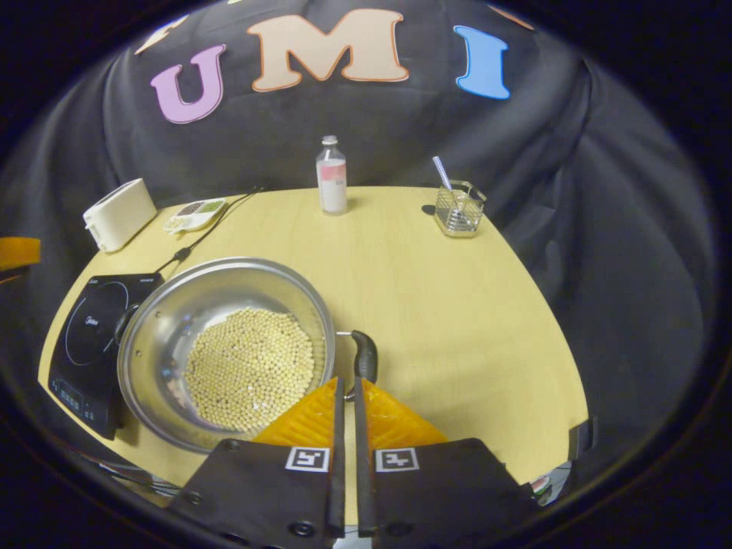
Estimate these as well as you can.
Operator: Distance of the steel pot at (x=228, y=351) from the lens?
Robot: About 27.3 centimeters
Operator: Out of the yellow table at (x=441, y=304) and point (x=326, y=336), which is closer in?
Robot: Point (x=326, y=336)
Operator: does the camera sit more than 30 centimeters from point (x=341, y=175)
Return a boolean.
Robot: True
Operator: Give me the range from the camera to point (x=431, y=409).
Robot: About 23.1 centimeters
